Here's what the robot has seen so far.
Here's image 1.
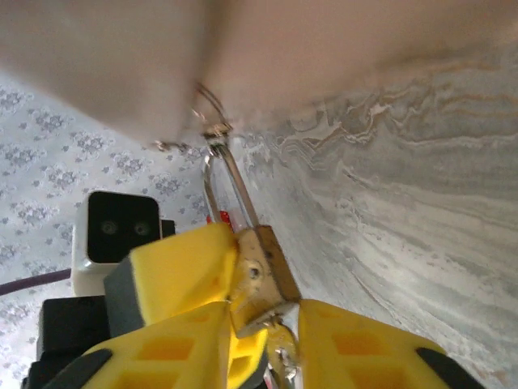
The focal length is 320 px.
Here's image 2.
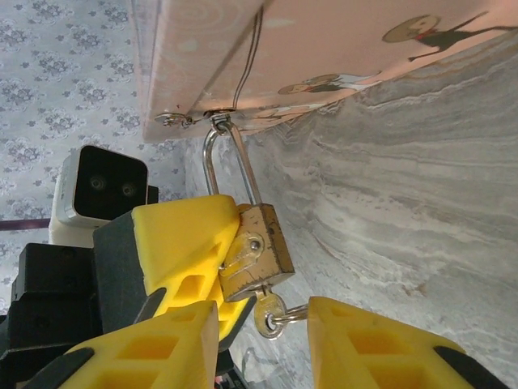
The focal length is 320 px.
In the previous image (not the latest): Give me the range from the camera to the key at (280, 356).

3.8 inches

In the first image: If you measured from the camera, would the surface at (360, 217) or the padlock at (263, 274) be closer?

the padlock at (263, 274)

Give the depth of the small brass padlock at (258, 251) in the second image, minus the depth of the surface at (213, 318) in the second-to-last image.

1.1 inches

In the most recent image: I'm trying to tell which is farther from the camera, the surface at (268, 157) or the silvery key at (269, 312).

the surface at (268, 157)

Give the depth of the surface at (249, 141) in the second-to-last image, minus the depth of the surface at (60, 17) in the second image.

-13.2 inches

